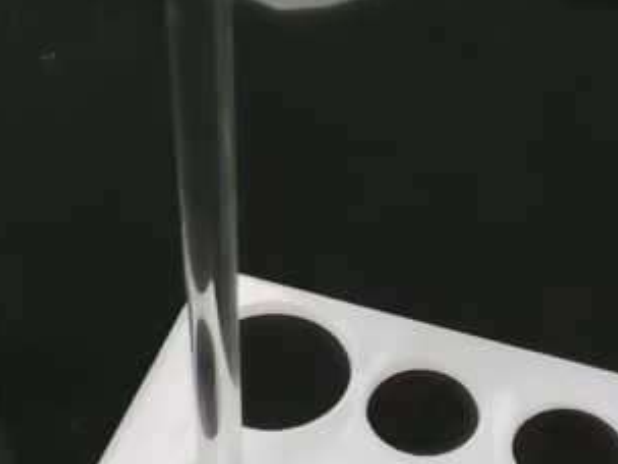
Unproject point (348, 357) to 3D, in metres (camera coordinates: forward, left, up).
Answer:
(0.245, -0.008, -0.025)

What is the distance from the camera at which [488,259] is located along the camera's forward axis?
373 millimetres

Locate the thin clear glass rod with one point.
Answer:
(204, 198)

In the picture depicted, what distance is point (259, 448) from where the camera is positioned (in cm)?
23.0

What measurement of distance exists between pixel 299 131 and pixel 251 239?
1.96 inches

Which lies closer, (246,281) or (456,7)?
(246,281)

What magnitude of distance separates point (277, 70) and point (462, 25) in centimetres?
6.9

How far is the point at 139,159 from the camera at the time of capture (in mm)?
404

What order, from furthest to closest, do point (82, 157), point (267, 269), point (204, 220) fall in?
point (82, 157), point (267, 269), point (204, 220)

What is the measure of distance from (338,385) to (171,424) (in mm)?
37

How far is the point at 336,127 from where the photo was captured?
41.3 cm

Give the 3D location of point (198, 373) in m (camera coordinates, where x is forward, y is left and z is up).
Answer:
(0.192, 0.017, -0.022)

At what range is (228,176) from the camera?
16.3 cm

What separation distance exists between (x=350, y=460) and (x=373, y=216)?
16.6 centimetres

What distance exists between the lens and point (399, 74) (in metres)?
0.430

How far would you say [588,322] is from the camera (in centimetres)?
35.7

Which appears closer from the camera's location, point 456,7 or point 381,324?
point 381,324

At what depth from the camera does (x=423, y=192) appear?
15.45 inches
